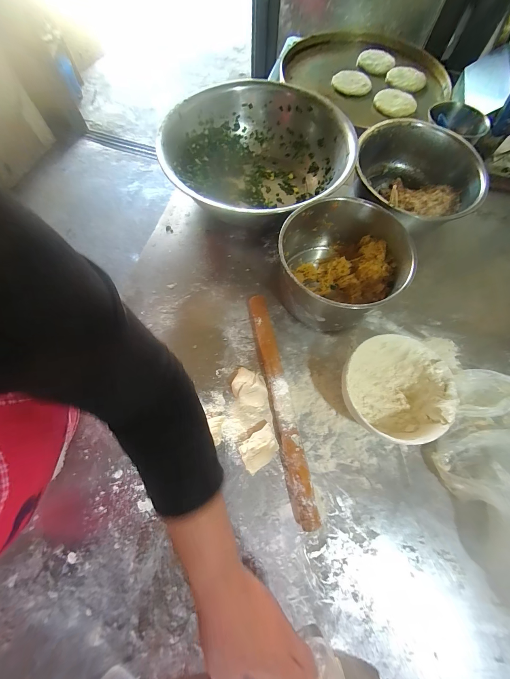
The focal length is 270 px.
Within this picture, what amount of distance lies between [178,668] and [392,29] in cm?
176.6

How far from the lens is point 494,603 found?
35.7 centimetres

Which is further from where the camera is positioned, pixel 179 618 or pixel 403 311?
pixel 403 311

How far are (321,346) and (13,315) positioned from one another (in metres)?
0.423

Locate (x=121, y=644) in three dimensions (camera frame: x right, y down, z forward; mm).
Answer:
(-167, 382, 337)

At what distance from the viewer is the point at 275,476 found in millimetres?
412

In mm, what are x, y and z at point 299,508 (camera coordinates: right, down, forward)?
(62, 236, 376)

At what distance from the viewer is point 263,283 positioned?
54.4 cm

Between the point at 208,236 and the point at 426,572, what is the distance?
66.4 centimetres

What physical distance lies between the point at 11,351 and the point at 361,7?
1.482m

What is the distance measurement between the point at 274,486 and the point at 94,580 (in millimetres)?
267

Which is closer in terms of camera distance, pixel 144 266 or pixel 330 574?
pixel 330 574

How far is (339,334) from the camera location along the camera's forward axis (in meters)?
0.507

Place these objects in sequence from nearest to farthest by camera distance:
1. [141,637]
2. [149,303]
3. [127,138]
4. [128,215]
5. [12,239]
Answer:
[12,239]
[141,637]
[149,303]
[128,215]
[127,138]

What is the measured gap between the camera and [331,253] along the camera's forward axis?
1.867 ft

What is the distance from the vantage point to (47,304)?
0.213 meters

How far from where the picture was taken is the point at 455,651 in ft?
1.118

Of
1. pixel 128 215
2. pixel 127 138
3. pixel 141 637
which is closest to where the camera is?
pixel 141 637

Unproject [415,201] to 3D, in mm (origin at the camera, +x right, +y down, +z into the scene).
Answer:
(328, -284, 552)

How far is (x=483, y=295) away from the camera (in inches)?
21.93

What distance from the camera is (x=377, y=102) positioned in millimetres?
796

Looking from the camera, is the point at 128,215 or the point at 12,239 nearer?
the point at 12,239

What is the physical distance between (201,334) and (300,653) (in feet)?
1.368
